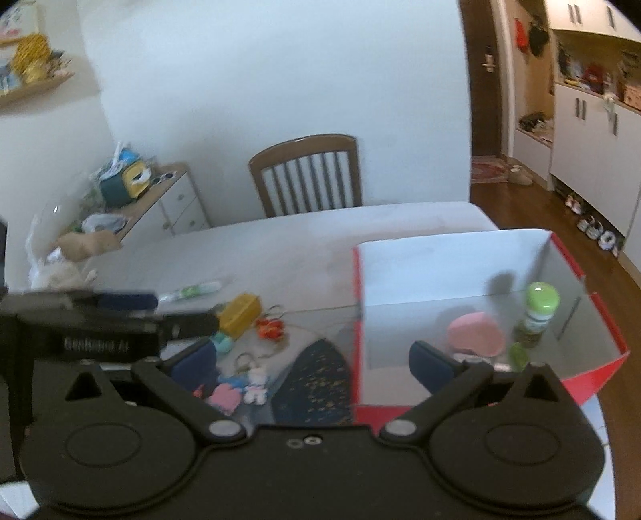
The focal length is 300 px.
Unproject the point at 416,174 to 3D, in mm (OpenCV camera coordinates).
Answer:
(464, -448, 1243)

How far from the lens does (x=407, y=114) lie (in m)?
1.068

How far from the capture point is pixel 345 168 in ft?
4.037

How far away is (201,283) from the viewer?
0.550 metres

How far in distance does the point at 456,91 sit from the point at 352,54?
17.94 inches

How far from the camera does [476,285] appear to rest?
0.378m

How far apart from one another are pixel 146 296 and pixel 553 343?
475 mm

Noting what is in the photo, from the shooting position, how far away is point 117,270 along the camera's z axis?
0.675 metres

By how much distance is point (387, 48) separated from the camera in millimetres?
892

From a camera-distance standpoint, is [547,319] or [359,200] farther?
[359,200]

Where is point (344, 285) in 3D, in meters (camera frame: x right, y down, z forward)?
(0.048, 0.018, 0.472)

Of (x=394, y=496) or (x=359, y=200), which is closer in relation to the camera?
(x=394, y=496)

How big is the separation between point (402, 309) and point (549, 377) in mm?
344

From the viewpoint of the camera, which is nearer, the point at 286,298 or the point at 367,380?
the point at 367,380

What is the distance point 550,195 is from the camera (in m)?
1.900

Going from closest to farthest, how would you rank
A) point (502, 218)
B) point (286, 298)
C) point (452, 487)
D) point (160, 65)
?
1. point (452, 487)
2. point (286, 298)
3. point (160, 65)
4. point (502, 218)

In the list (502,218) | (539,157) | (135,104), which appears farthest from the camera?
(539,157)

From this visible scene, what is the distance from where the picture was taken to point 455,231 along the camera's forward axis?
0.524 m

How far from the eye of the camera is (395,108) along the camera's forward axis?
3.470ft

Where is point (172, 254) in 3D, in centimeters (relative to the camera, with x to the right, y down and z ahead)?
(-34.4, -4.6, 66.7)

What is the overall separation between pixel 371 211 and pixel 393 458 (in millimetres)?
617

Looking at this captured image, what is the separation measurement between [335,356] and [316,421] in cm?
9.2

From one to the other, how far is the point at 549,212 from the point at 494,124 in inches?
47.02
